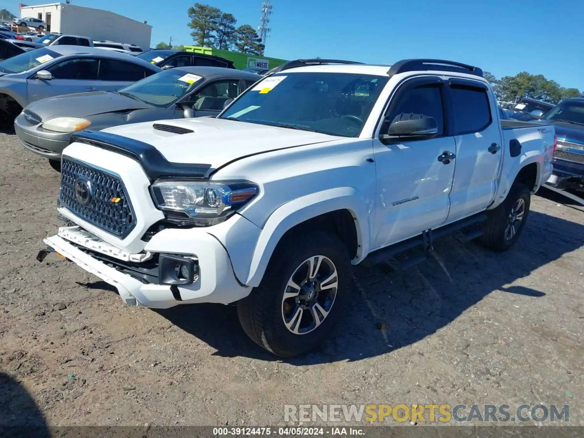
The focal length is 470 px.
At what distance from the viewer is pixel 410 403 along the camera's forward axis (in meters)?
2.94

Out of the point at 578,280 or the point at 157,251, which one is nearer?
the point at 157,251

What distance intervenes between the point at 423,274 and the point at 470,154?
1307 mm

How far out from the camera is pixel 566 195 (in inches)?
344

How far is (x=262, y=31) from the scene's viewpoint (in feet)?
244

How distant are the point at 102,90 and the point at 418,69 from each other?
646 cm

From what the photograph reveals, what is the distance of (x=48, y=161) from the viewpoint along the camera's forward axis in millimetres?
7180

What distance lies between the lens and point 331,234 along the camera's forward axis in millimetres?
3188

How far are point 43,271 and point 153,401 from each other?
1922mm

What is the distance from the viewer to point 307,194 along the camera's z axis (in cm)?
290

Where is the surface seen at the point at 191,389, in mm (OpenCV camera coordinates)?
(-602, 1018, 2805)

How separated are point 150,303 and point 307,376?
1.13 m

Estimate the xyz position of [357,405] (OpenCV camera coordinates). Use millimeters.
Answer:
(399, 1134, 2852)

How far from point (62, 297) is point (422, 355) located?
9.04 feet

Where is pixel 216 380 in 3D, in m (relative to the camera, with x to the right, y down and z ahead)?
(-0.47, 1.00, 2.91)

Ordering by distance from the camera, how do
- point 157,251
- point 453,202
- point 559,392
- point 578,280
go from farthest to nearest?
point 578,280 → point 453,202 → point 559,392 → point 157,251

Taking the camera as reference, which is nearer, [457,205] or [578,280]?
[457,205]

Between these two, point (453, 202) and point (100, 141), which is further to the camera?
point (453, 202)

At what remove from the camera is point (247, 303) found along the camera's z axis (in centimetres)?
285

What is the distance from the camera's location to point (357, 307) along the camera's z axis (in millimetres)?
4016

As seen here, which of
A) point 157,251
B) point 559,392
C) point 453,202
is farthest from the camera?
point 453,202

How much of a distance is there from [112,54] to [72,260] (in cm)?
695

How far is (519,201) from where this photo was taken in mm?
5598
